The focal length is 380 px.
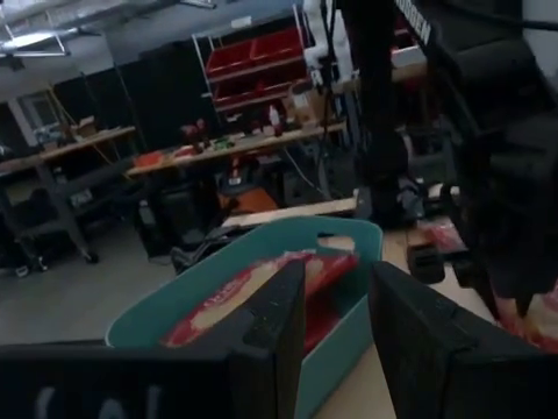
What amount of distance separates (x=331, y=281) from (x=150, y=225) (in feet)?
9.28

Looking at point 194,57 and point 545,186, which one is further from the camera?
point 194,57

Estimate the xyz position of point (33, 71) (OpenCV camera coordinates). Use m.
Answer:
(-2.939, -1.653, 4.733)

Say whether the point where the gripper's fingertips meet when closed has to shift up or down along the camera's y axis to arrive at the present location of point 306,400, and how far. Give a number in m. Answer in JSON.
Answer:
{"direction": "down", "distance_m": 0.147}

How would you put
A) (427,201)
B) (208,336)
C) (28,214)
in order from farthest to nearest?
1. (28,214)
2. (427,201)
3. (208,336)

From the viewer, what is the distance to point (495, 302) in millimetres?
380

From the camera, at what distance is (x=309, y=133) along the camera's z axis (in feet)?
8.89

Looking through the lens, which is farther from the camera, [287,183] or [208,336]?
[287,183]

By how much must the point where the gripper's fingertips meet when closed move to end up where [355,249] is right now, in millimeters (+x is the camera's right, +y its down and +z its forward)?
(74, 28, 340)

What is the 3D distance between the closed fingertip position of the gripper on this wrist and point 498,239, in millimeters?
244

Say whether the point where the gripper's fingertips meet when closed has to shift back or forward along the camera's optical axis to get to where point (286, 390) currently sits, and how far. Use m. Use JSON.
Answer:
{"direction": "back", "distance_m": 0.040}

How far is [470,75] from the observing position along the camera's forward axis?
283 mm

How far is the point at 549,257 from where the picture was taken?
0.884ft

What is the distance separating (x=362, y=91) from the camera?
0.57m

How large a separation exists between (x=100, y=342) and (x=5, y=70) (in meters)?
4.13

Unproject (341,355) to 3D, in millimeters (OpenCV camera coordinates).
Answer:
(60, 141, 357)

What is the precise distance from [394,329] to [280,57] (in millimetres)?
3687

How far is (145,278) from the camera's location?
2776 millimetres

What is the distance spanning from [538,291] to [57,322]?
283.3 centimetres

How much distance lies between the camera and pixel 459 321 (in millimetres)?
65

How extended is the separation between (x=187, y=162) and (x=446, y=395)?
3.00 metres

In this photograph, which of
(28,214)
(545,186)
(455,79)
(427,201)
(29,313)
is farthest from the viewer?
(28,214)

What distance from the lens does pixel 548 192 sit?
23.8 cm

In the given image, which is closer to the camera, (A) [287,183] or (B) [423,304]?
(B) [423,304]

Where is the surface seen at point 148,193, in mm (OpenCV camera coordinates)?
(-1042, -125, 3108)

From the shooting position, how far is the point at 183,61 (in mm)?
4226

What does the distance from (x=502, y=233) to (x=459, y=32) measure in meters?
0.18
